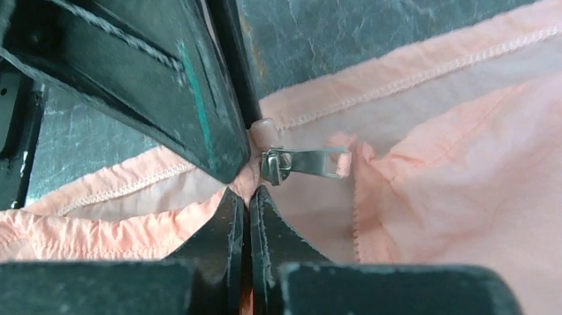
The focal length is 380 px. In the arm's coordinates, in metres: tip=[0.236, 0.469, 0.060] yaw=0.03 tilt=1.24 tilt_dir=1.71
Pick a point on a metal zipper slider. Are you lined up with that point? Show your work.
Metal zipper slider: pixel (289, 161)
Where the gripper would land if lowered straight down: (248, 192)
Offset right in the picture ≈ 0.018 m
Offset up in the picture ≈ 0.008 m
Picture right, in the arm's axes = (cos(yaw), sin(yaw)) = (cos(0.03), sin(0.03)) = (1.000, 0.030)
Picture up, in the arm's axes = (-sin(yaw), cos(yaw)) = (-0.030, 1.000)
Move = offset right × picture right + offset up × picture up = 0.018 × (1.000, 0.030) + 0.008 × (-0.030, 1.000) = (0.018, 0.009) m
Target = tip + move = (0.236, 0.469) + (0.018, 0.009) = (0.254, 0.478) m
Distance to move = √(0.018² + 0.009²) = 0.02012 m
Lined up (within 0.02 m)? 0.02012 ≥ 0.02, so no
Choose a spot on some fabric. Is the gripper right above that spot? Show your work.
Fabric: pixel (479, 117)
Where the gripper would land if lowered straight down: (248, 192)
Offset right in the picture ≈ 0.092 m
Offset up in the picture ≈ 0.032 m
Picture right, in the arm's axes = (cos(yaw), sin(yaw)) = (cos(0.03), sin(0.03)) = (1.000, 0.030)
Picture up, in the arm's axes = (-sin(yaw), cos(yaw)) = (-0.030, 1.000)
Move = offset right × picture right + offset up × picture up = 0.092 × (1.000, 0.030) + 0.032 × (-0.030, 1.000) = (0.091, 0.035) m
Target = tip + move = (0.236, 0.469) + (0.091, 0.035) = (0.327, 0.504) m
Distance to move = √(0.091² + 0.035²) = 0.097 m
Lined up (within 0.02 m)? 0.097 ≥ 0.02, so no
